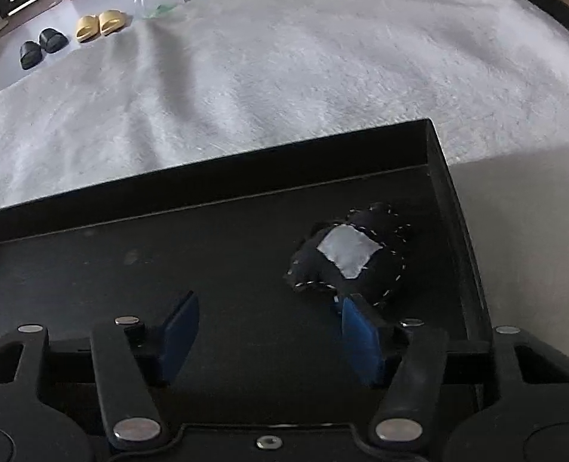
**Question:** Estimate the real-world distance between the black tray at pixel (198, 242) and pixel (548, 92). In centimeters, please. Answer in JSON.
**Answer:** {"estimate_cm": 24.0}

